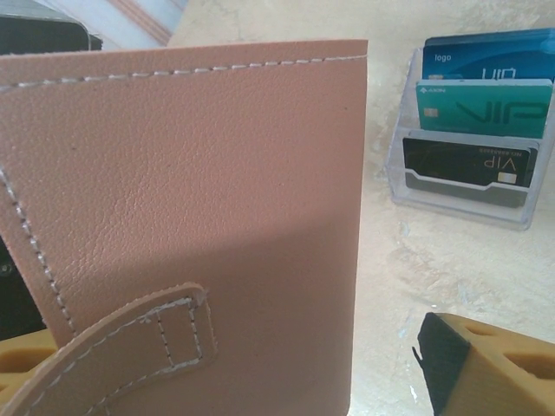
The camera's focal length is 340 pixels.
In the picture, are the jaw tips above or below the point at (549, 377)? Above.
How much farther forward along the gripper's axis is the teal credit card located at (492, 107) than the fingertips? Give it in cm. 18.5 cm.
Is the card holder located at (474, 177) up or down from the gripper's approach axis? Down.
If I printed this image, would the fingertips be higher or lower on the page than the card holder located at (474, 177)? Lower.
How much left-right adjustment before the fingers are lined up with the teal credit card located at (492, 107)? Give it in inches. 6.1 in to the right.
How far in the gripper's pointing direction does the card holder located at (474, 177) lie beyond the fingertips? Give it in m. 0.173 m.
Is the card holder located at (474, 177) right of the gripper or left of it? Right.
